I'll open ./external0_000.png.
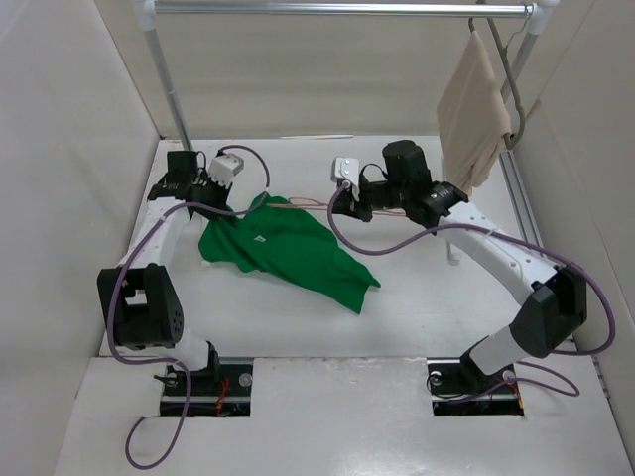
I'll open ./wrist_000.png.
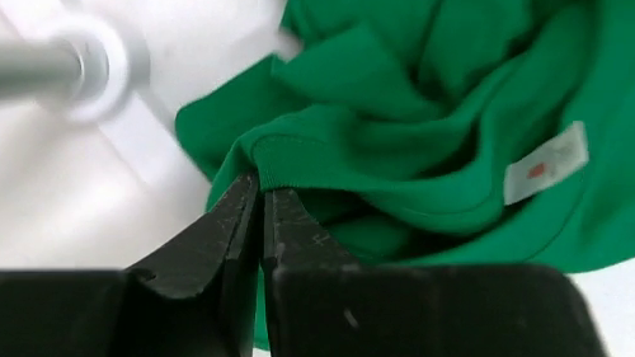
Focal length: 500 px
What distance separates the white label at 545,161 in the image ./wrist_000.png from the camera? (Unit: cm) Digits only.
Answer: 20.4
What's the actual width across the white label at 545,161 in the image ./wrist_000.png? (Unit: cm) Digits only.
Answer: 1.6
